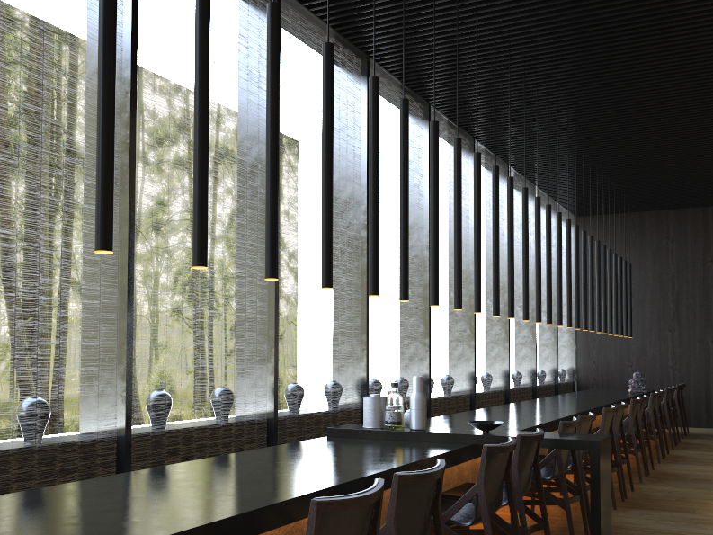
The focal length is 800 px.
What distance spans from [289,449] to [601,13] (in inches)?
169

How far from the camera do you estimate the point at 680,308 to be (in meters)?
14.3

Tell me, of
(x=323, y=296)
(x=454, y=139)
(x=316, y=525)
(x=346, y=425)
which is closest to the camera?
(x=316, y=525)

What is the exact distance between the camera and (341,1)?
6218 mm

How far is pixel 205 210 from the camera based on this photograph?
314 cm

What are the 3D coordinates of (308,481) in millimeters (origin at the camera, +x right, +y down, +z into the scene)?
(-203, 912, 3341)

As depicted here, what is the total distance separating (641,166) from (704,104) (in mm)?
2756

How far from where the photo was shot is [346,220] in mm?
7249

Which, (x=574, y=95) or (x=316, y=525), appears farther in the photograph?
(x=574, y=95)

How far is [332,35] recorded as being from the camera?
22.4 ft

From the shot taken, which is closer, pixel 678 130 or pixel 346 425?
pixel 346 425

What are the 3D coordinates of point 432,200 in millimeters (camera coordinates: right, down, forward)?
(512, -454, 5441)

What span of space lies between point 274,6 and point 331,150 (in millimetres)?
752

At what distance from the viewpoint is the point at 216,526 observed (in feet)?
8.26

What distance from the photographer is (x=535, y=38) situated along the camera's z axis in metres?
6.89

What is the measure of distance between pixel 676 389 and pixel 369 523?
9.96 meters

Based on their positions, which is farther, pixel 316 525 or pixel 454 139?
pixel 454 139

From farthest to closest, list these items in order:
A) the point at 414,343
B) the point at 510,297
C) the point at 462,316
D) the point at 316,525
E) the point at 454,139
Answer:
the point at 462,316 → the point at 414,343 → the point at 510,297 → the point at 454,139 → the point at 316,525

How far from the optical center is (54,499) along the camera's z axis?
290 centimetres

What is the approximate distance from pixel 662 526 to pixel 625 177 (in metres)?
7.35

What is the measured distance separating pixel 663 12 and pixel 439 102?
2.67m

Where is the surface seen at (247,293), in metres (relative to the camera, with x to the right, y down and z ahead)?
(-0.80, 0.19, 5.85)

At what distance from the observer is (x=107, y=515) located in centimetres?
260
